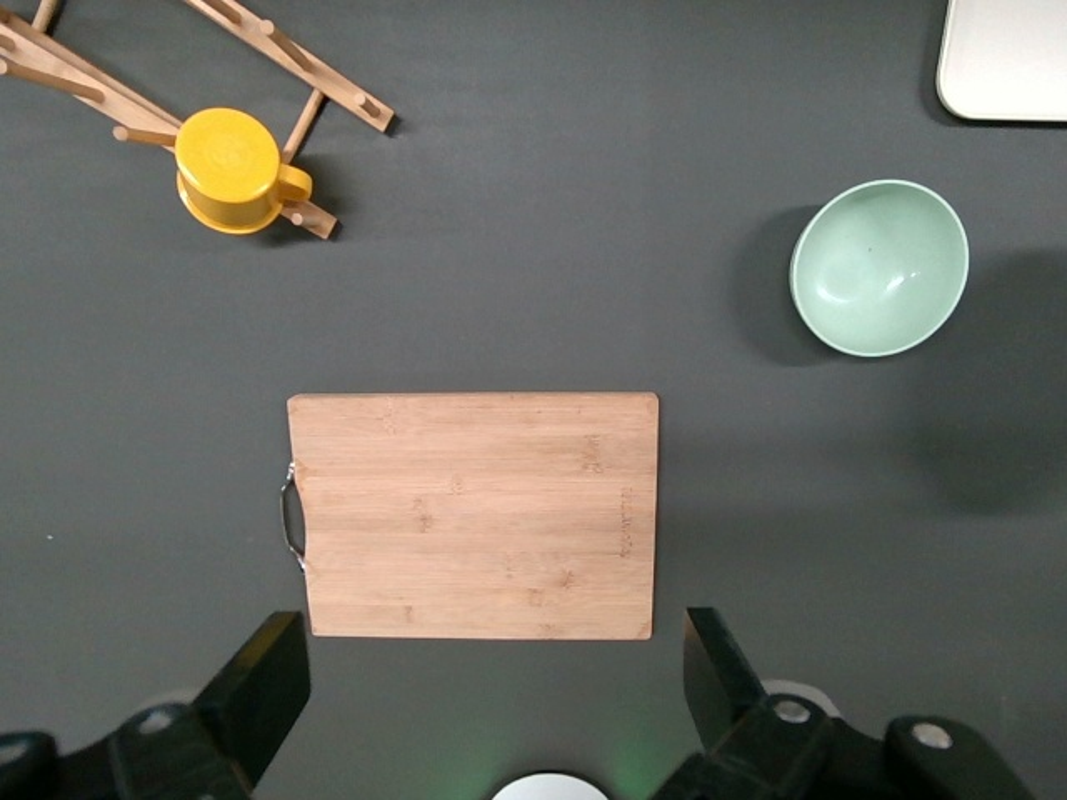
Does the wooden cutting board seen at [469, 515] fit in 55 centimetres of space side to side?
Options: No | Yes
Yes
